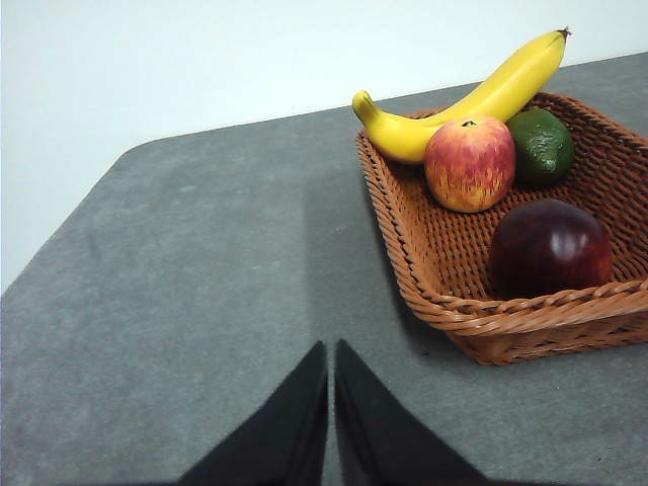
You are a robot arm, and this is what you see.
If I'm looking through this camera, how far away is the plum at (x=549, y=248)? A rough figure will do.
10 in.
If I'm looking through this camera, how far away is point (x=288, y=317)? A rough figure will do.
13 in.
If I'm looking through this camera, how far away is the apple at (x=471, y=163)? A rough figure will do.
13 in.
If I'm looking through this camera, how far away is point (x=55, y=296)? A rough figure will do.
15 in.
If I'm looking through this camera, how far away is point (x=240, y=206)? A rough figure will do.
19 in.
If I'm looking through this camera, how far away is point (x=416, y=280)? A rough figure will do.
9 in.
